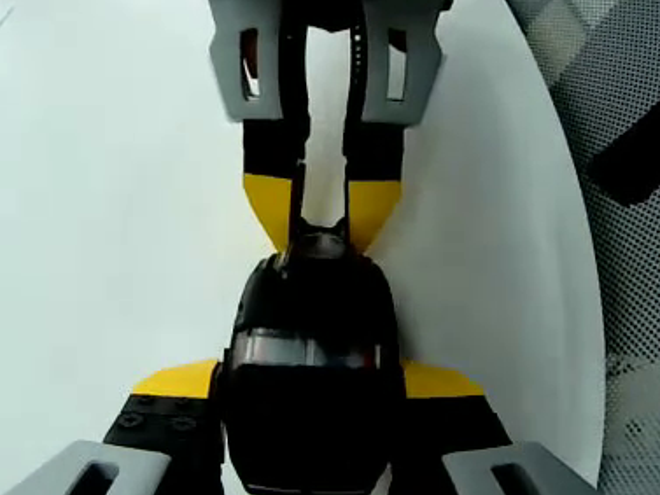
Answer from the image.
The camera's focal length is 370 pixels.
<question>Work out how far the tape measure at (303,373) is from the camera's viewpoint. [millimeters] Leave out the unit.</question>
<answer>79</answer>
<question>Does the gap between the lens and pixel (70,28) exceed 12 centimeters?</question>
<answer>Yes.</answer>
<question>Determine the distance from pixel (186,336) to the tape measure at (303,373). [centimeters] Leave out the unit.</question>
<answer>11</answer>
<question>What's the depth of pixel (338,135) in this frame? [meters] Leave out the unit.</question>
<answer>0.21</answer>
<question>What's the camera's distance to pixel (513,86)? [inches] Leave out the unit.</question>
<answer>9</answer>
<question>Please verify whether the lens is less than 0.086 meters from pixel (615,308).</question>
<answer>No.</answer>
